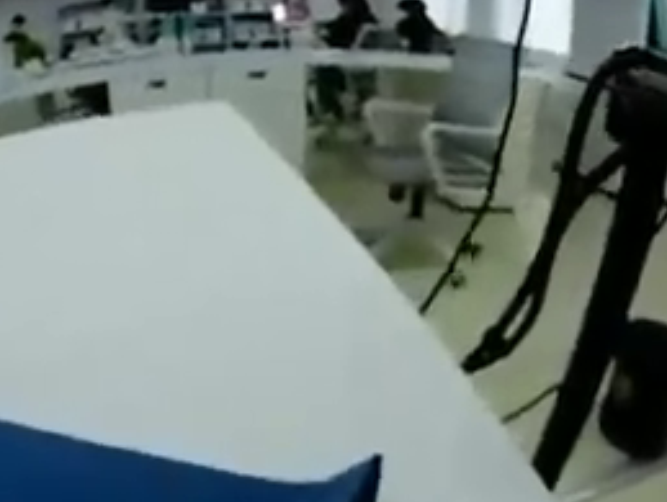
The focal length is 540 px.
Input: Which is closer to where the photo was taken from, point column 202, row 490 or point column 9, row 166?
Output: Point column 202, row 490.
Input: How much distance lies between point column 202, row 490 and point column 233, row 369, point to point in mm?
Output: 80 millimetres.
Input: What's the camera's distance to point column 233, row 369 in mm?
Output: 235 millimetres.
